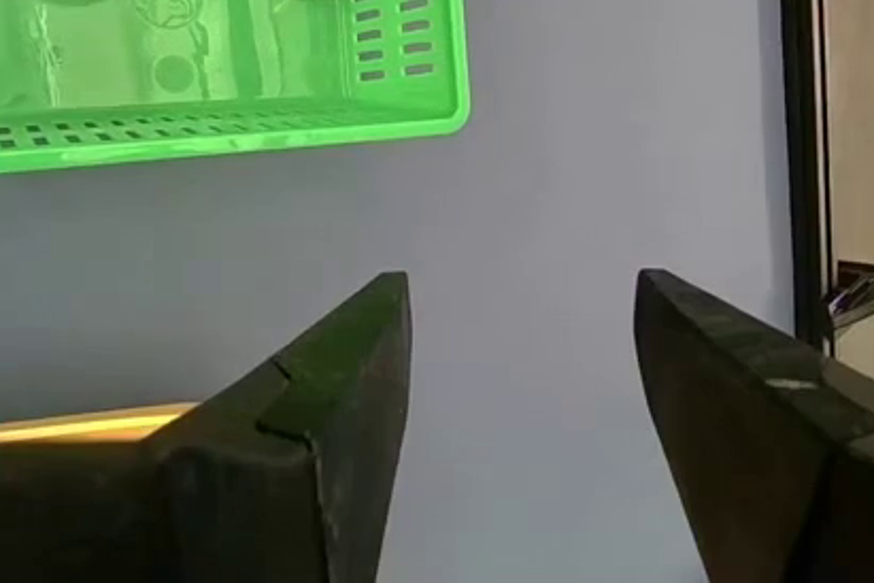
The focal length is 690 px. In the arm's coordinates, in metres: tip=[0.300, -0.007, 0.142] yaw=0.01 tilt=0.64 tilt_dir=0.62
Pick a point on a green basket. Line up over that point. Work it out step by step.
Green basket: at (73, 20)
Going straight down, the gripper lands at: (253, 248)
Gap right in the picture ≈ -0.055 m
Gap up in the picture ≈ 0.070 m
Picture right, in the arm's axes = (cos(yaw), sin(yaw)) = (cos(0.01), sin(0.01)) = (1.000, 0.010)
Picture up, in the arm's axes = (-sin(yaw), cos(yaw)) = (-0.010, 1.000)
Move = gap right × picture right + gap up × picture up = -0.055 × (1.000, 0.010) + 0.070 × (-0.010, 1.000) = (-0.056, 0.069) m
Goal = tip + move = (0.300, -0.007) + (-0.056, 0.069) = (0.244, 0.062) m
Distance to move = √((-0.056)² + 0.069²) = 0.089 m
Lined up already (within 0.02 m)? 0.089 ≥ 0.02, so no
